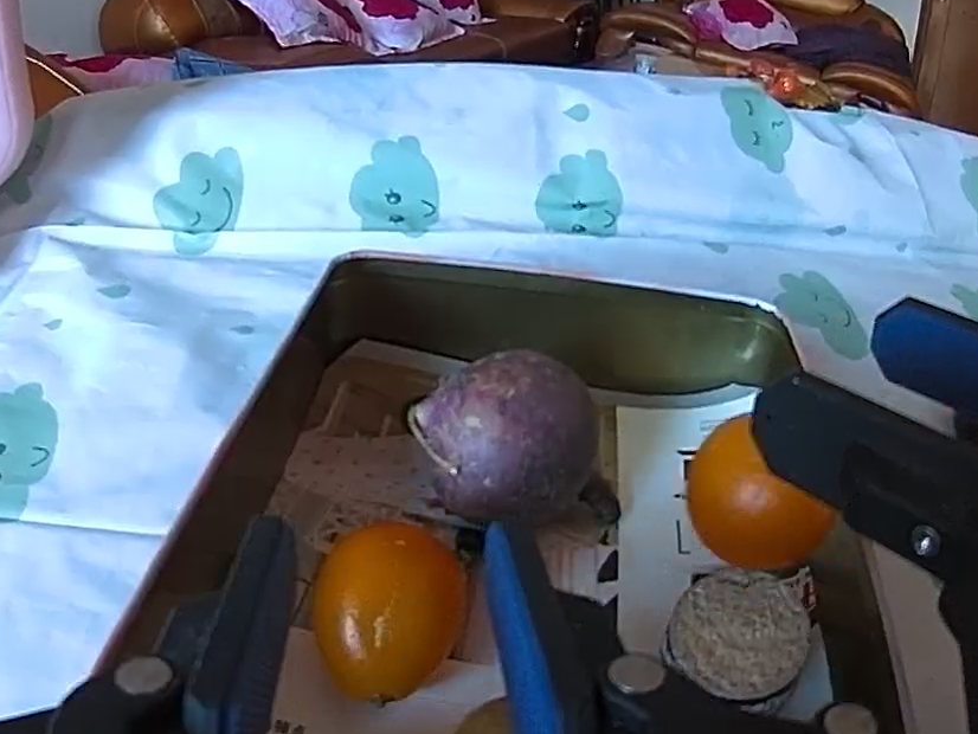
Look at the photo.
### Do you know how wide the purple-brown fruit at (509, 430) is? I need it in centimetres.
Something like 4.4 centimetres.

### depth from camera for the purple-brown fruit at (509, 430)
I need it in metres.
Its depth is about 0.171 metres.

